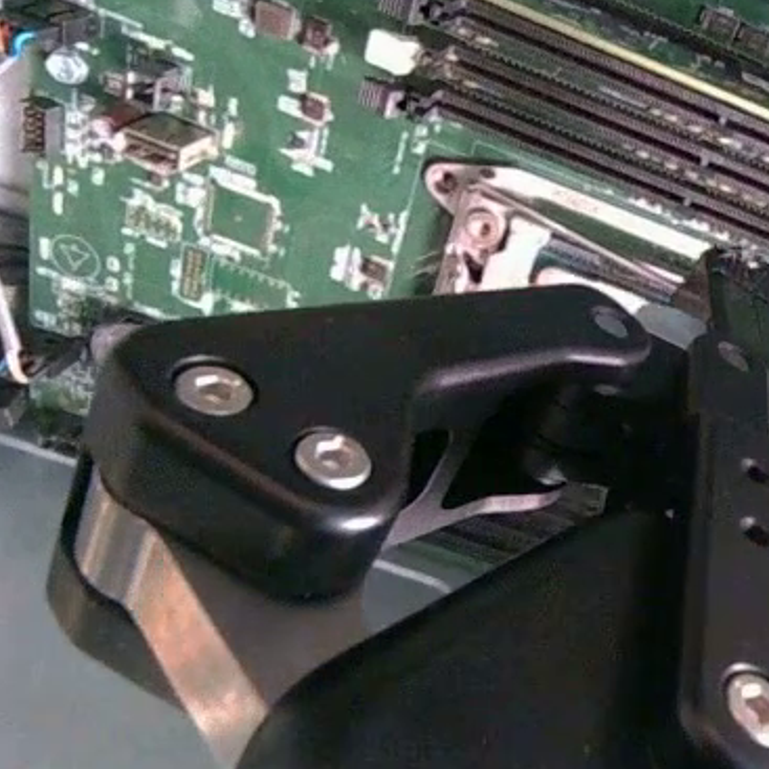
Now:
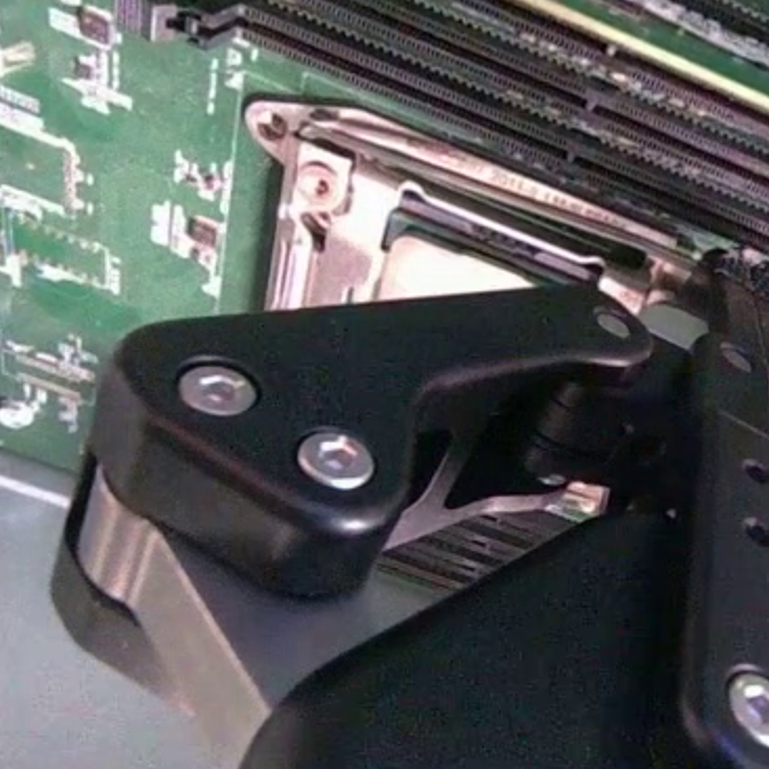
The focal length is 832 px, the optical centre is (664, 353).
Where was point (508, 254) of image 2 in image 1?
[628, 281]
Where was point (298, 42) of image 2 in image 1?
[478, 117]
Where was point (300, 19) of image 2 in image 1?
[479, 100]
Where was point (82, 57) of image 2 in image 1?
[298, 132]
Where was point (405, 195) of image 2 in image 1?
[552, 236]
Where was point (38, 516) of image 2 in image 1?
hidden
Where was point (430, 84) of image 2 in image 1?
[581, 148]
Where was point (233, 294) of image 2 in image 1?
hidden
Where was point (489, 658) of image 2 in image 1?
on the gripper
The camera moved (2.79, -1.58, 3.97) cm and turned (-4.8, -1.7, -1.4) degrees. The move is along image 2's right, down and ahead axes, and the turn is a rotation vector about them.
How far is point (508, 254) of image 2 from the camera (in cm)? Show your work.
Match in image 1: (628, 281)
Lens distortion: small
Without the rotation = (628, 281) rotated by (4.8, 1.7, 1.4) degrees = (655, 210)
Shift in x = 655 - 508 = 147 px
Pixels from centre = 655 - 664 = -9 px
Depth = (focal length * move right - pixels from centre * move ahead) / shift = (832 * 2.79 - (-9) * 3.97) / 147 = (2321.28 - (-35.73)) / 147 = 2357.01 / 147 = 16.0 cm
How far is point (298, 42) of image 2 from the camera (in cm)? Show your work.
Match in image 1: (478, 117)
Lens distortion: small
Without the rotation = (478, 117) rotated by (4.8, 1.7, 1.4) degrees = (506, 37)
Shift in x = 506 - 298 = 208 px
Pixels from centre = 506 - 664 = -158 px
Depth = (focal length * move right - pixels from centre * move ahead) / shift = (832 * 2.79 - (-158) * 3.97) / 208 = (2321.28 - (-627.26)) / 208 = 2948.54 / 208 = 14.2 cm
